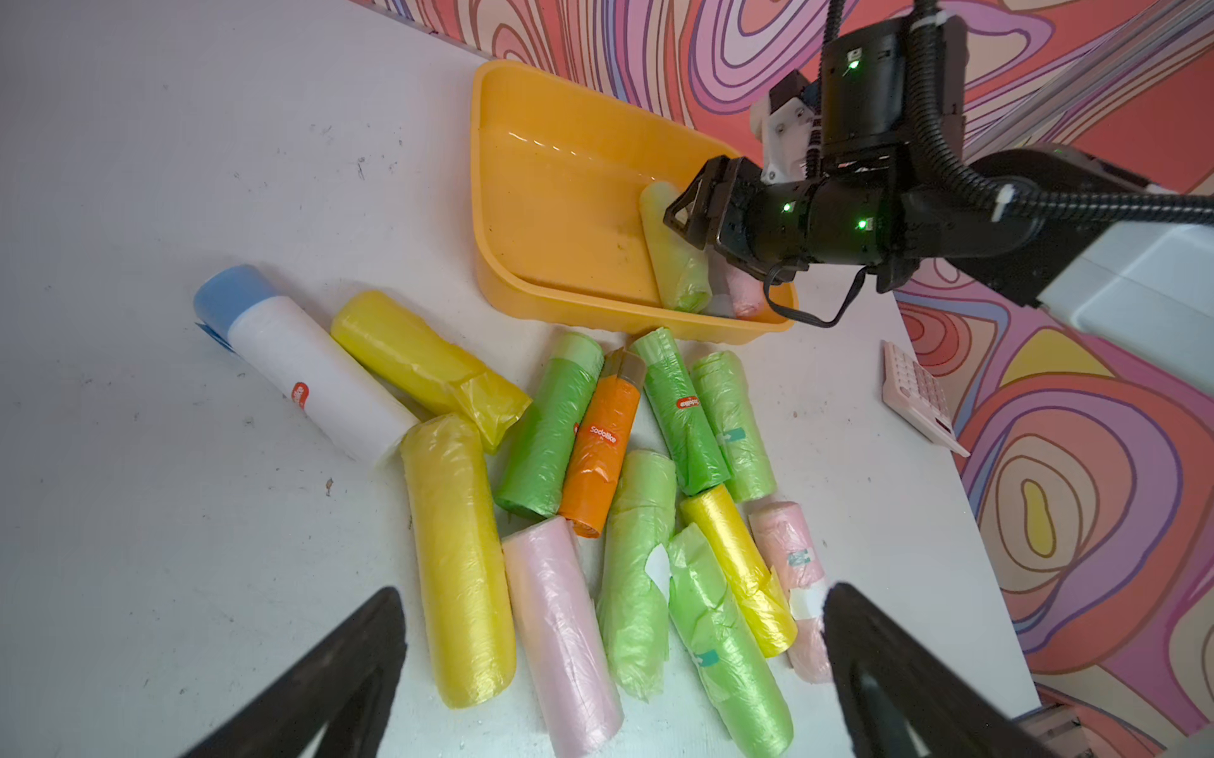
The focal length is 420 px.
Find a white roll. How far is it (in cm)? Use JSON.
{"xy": [309, 374], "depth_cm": 26.4}
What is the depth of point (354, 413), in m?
0.27
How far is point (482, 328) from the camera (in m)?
0.37
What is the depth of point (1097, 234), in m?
0.20
